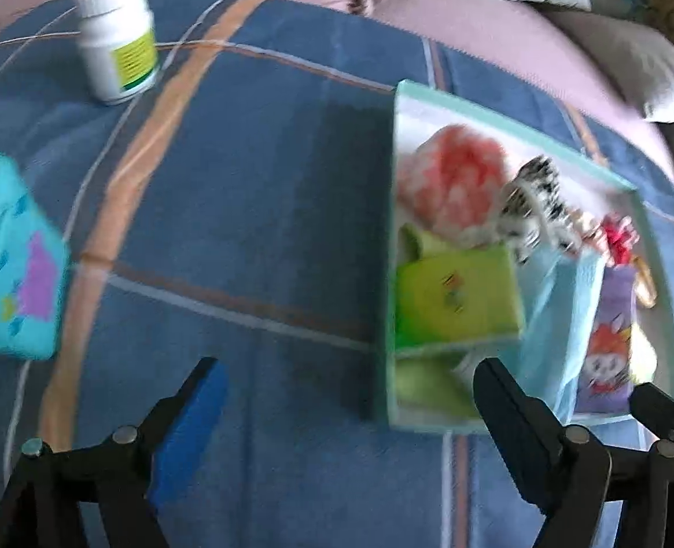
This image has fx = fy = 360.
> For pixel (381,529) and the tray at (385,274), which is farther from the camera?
The tray at (385,274) is the more distant one.
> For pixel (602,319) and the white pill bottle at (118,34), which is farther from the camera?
Pixel (602,319) is the more distant one.
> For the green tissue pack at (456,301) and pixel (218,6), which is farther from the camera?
Pixel (218,6) is the more distant one.
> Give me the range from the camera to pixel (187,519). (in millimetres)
It's about 111 mm away.
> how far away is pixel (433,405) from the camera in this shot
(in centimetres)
Roughly 15.8 cm.
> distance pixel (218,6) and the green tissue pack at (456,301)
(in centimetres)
Close to 34.0 cm.
